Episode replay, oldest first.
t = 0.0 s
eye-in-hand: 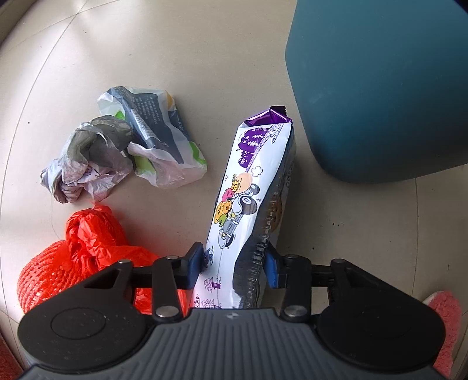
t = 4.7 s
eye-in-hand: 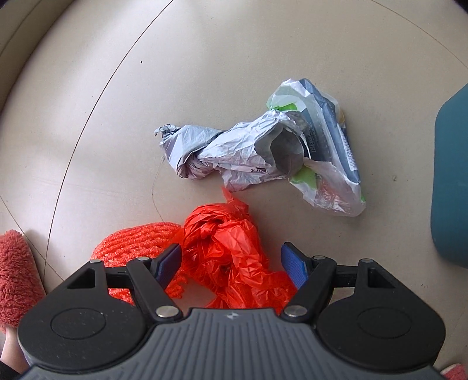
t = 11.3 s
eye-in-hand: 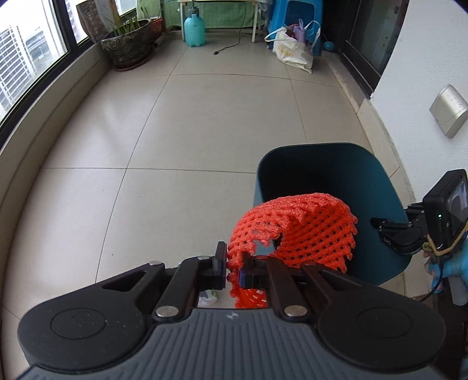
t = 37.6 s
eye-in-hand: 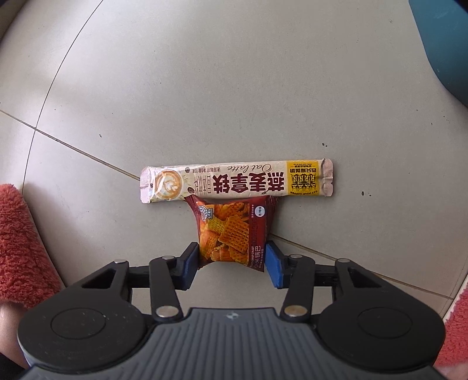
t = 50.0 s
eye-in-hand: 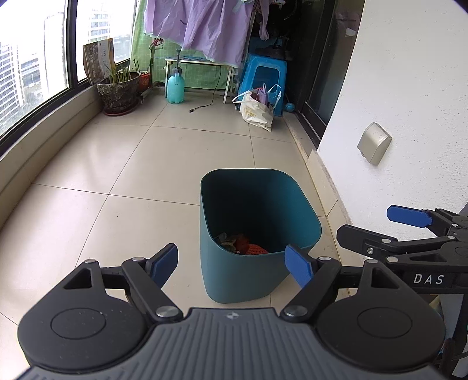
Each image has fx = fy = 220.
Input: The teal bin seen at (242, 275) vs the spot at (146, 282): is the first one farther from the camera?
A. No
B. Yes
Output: B.
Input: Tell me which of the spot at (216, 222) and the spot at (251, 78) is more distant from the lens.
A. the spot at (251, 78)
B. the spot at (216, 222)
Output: A.
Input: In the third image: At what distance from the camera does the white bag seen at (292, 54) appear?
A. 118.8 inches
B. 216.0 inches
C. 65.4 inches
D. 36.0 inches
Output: D.
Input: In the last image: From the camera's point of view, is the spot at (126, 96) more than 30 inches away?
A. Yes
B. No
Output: A.
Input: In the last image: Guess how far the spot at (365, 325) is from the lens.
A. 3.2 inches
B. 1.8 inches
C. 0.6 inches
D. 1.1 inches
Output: B.
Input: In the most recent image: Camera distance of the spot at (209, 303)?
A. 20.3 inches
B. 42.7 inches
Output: A.
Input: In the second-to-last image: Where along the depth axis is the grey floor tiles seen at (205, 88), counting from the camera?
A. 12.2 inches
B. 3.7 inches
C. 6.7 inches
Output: C.
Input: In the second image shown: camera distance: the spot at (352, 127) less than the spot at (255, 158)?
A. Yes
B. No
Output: B.
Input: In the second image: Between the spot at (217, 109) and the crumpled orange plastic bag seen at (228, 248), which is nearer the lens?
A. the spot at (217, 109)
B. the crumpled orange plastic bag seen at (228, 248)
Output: B.
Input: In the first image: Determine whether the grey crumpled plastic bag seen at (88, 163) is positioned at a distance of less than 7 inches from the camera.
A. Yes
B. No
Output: A.
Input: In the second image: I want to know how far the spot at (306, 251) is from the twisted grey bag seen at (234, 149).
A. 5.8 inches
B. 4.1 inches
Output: B.
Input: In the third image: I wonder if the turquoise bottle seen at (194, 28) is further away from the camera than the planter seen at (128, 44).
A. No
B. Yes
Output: B.
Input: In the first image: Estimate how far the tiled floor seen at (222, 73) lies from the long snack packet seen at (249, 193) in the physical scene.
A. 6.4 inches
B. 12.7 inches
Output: A.
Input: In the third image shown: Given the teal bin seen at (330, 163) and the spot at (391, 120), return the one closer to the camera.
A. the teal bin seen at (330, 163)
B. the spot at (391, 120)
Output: A.
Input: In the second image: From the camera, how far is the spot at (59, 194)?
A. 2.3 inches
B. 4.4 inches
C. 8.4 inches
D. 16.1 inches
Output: C.
